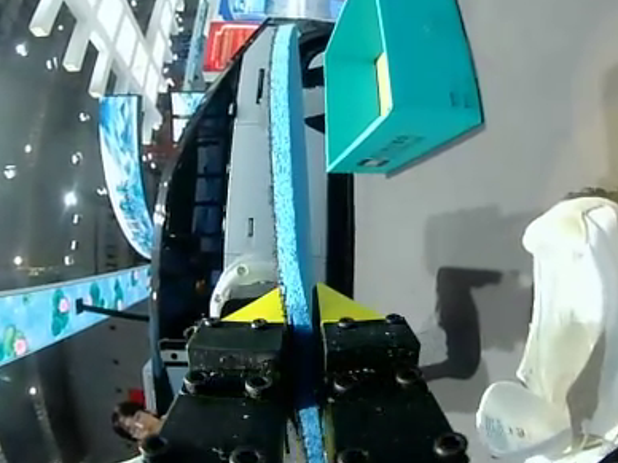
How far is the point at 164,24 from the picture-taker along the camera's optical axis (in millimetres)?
6105

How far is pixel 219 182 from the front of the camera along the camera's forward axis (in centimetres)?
269.5

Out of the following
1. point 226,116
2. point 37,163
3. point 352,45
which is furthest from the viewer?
point 37,163

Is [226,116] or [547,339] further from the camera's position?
[226,116]

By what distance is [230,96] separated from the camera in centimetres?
262.6

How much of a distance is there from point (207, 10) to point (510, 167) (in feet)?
26.196

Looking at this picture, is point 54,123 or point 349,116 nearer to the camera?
point 349,116

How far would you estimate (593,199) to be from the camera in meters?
0.174

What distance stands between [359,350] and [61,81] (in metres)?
7.017

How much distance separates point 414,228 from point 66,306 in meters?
6.843

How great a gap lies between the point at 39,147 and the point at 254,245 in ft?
16.150

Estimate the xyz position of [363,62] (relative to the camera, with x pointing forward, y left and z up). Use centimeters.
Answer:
(74.4, -13.8, 40.8)

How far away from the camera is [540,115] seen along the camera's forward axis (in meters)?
0.285

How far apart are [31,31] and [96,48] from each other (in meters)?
1.816

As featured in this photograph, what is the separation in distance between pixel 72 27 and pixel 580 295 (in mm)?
7494

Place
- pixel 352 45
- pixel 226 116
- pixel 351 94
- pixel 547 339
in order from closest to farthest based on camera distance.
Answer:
pixel 547 339, pixel 352 45, pixel 351 94, pixel 226 116

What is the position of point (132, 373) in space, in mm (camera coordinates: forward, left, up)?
(5565, 3332, -2935)

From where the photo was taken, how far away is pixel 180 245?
265.9 centimetres

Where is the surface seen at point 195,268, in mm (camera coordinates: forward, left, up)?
(2693, 934, -327)

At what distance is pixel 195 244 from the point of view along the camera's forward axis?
8.825 ft

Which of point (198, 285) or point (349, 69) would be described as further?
point (198, 285)

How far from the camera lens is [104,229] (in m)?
6.312

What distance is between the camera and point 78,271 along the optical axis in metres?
5.669
